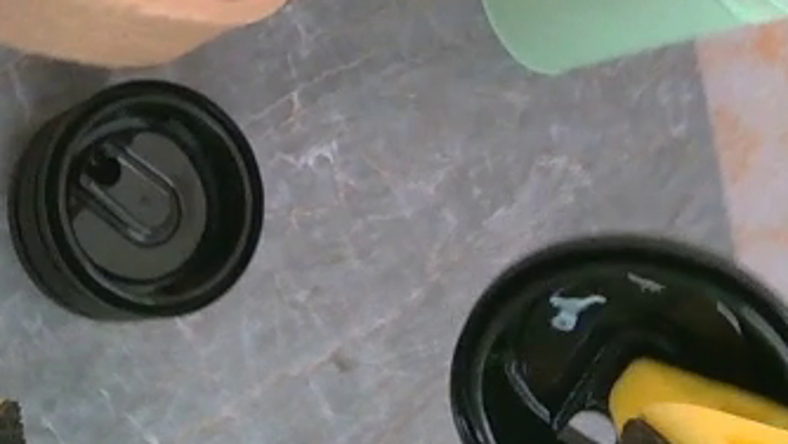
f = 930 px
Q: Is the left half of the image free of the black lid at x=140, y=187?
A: no
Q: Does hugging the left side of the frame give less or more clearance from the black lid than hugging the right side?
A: less
